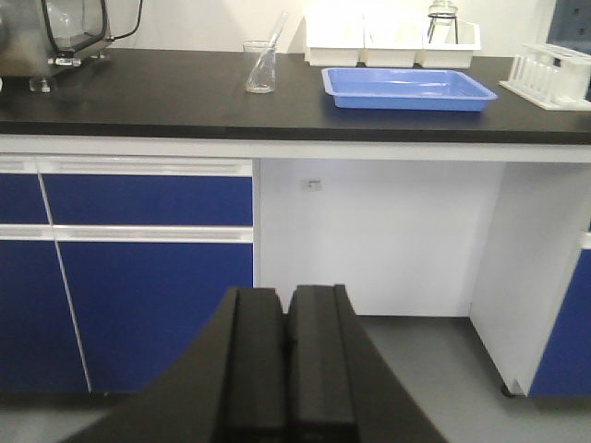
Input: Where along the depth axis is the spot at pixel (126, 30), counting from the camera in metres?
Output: 1.39
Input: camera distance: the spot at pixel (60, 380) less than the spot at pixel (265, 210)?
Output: Yes.
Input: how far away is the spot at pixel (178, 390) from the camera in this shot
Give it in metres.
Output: 0.07
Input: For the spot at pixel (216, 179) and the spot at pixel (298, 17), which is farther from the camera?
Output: spot at pixel (298, 17)
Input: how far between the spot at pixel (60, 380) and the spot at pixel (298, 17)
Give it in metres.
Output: 1.17
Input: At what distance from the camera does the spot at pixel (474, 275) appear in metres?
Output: 1.37
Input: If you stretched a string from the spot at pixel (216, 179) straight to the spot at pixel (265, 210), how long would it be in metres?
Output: 0.42
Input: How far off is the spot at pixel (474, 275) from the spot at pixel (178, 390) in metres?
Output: 1.43
